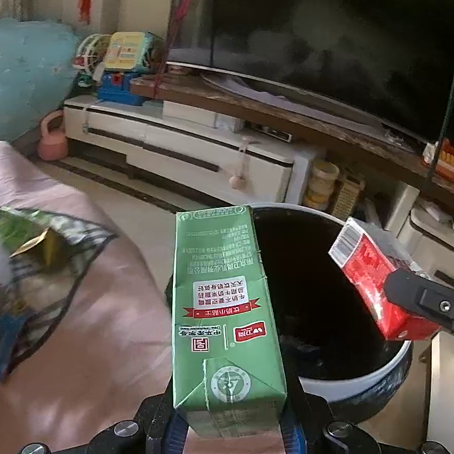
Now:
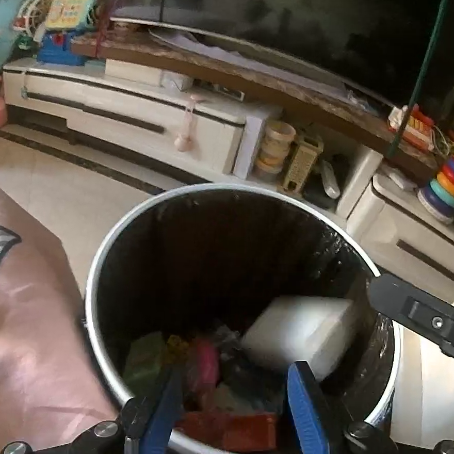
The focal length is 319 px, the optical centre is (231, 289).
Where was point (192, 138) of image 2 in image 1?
[245, 177]
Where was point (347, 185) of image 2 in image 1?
[388, 220]
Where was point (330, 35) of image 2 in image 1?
[365, 77]
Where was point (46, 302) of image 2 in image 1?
[143, 277]
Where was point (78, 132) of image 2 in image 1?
[137, 168]
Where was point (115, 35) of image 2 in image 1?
[170, 78]
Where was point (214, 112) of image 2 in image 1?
[264, 152]
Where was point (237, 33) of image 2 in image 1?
[283, 78]
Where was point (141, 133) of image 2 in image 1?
[197, 171]
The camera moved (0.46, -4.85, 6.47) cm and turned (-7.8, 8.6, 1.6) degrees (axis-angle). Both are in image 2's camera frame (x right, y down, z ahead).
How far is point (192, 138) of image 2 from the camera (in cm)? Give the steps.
Same point in image 1: (245, 177)
Lens distortion: too large to triangulate
Depth ≈ 89.1 cm
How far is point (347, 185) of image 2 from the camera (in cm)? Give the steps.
Same point in image 1: (388, 220)
Lens distortion: too large to triangulate
Depth ≈ 93.4 cm
